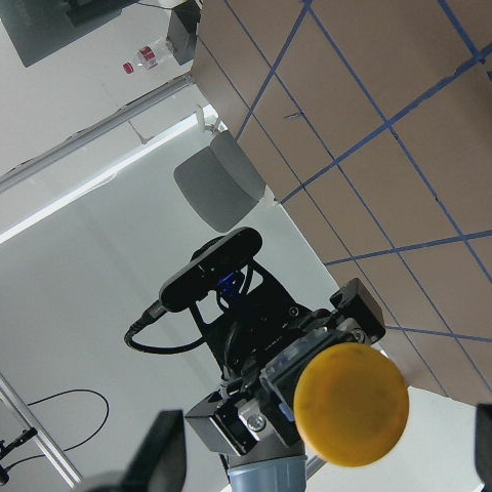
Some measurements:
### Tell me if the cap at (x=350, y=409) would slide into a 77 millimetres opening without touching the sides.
yes

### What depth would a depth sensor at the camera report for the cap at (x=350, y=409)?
158 millimetres

